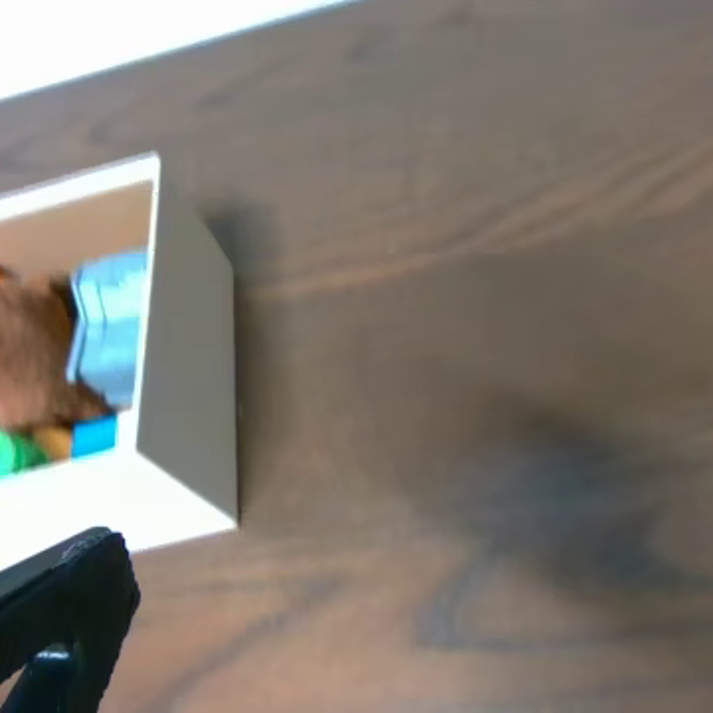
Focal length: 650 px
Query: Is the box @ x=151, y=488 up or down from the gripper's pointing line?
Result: down
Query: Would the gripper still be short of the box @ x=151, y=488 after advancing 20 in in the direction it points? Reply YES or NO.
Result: NO
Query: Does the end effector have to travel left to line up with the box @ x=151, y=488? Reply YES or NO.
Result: YES
